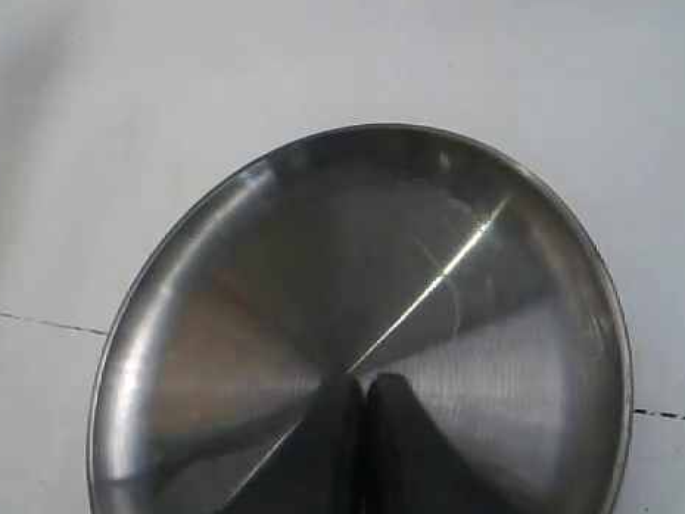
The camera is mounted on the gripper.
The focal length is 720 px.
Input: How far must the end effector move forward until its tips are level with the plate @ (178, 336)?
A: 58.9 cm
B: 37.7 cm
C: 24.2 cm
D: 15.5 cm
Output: C: 24.2 cm
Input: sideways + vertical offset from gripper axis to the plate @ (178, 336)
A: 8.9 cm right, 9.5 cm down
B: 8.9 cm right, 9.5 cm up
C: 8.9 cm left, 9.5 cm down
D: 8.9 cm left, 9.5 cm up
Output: C: 8.9 cm left, 9.5 cm down
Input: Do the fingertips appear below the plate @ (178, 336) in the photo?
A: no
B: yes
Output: B: yes
